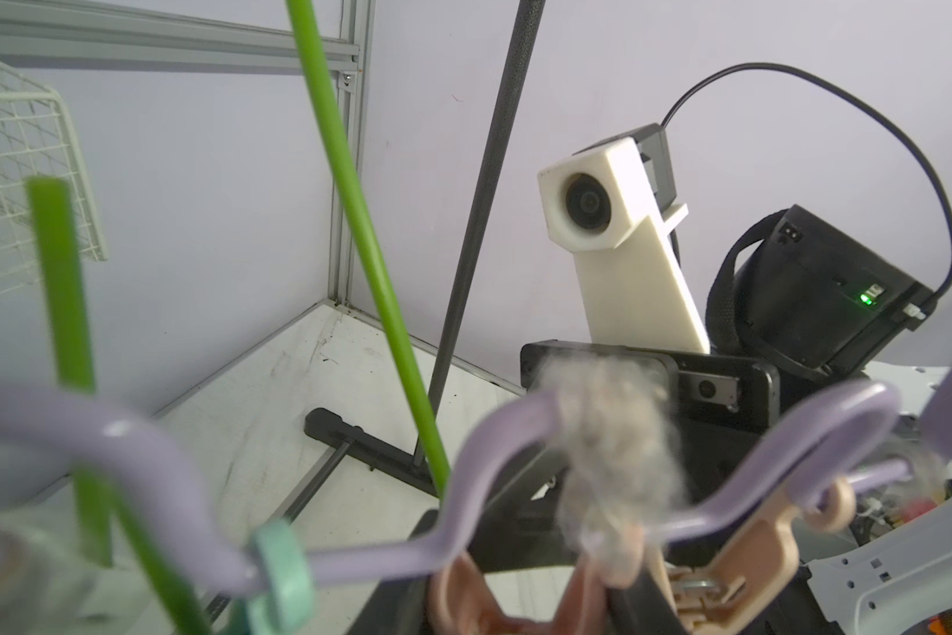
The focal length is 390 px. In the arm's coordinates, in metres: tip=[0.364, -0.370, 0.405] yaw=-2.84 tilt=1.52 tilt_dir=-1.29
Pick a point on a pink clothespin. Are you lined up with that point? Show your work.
Pink clothespin: pixel (455, 593)
Where the gripper would land if lowered vertically: (505, 567)
Offset right in the image ≈ -0.015 m
Offset up in the image ≈ -0.017 m
Image right, in the arm's axes = (cos(yaw), sin(yaw)) = (cos(-2.84), sin(-2.84)) = (-0.955, -0.297)
Image up, in the arm's axes = (-sin(yaw), cos(yaw)) = (0.297, -0.955)
Move = offset right × image right + offset up × image up = -0.015 × (-0.955, -0.297) + (-0.017) × (0.297, -0.955) = (0.009, 0.021) m
Target = tip + move = (0.364, -0.370) + (0.009, 0.021) = (0.373, -0.349) m
Length of the move = √(0.009² + 0.021²) = 0.023 m
Lined up (within 0.02 m)? 0.023 ≥ 0.02, so no
